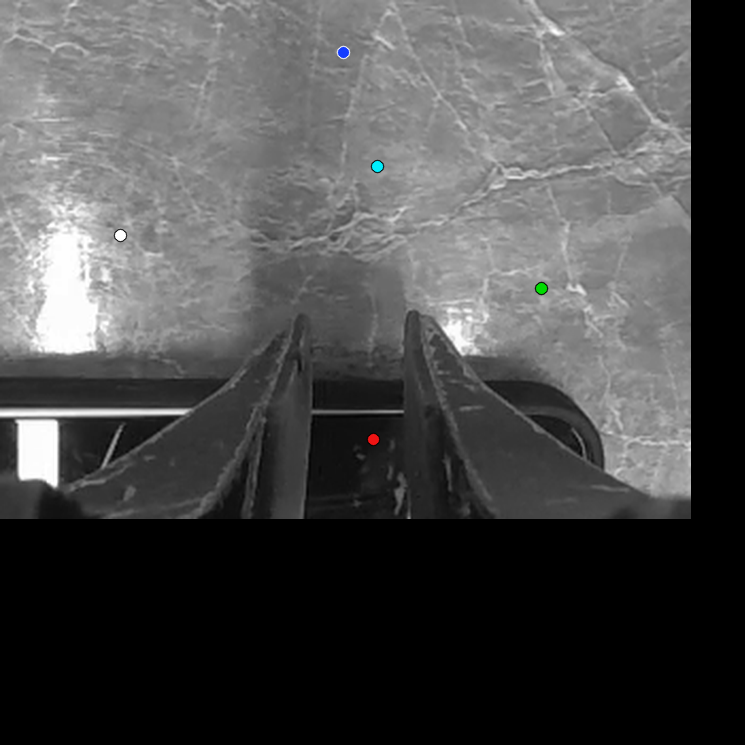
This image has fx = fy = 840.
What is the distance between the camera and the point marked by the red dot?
Approximately 0.153 metres
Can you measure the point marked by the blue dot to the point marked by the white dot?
Approximately 0.053 metres
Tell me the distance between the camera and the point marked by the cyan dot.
Approximately 0.156 metres
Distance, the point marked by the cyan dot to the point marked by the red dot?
Approximately 0.050 metres
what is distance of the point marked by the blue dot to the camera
Approximately 0.152 metres
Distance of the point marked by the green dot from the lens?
Approximately 0.163 metres
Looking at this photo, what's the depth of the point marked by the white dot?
Approximately 0.154 metres
